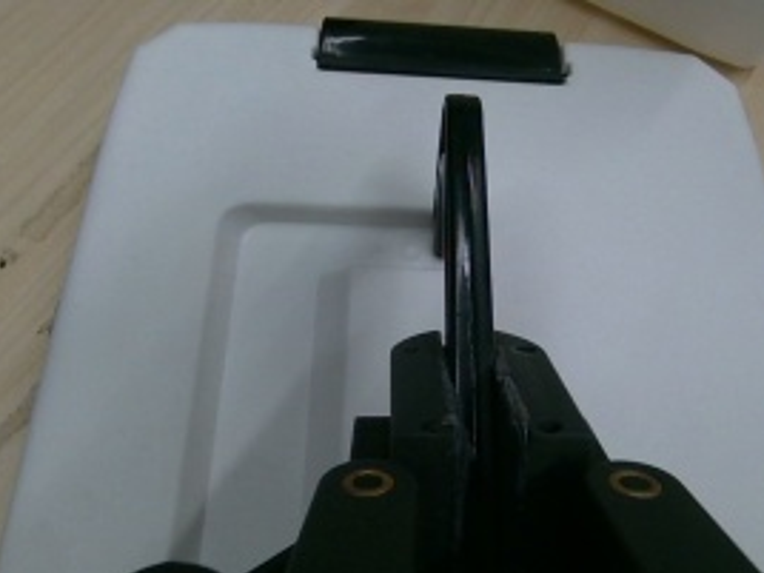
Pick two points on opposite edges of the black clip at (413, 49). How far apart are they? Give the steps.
True size ≈ 6.7 cm
Edges: (318, 43), (562, 59)
Apparent size = √((562 − 318)² + (59 − 43)²) = 245 px
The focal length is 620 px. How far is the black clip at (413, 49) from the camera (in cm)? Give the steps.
Distance from the camera = focal length × true size ÷ apparent size = 620 × 6.7 ÷ 245 = 17.0 cm
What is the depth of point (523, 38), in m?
0.170
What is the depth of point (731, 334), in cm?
15.8
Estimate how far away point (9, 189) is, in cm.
18.5
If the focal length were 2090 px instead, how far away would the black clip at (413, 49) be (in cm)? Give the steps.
Distance from the camera = focal length × true size ÷ apparent size = 2090 × 6.7 ÷ 245 = 57.2 cm
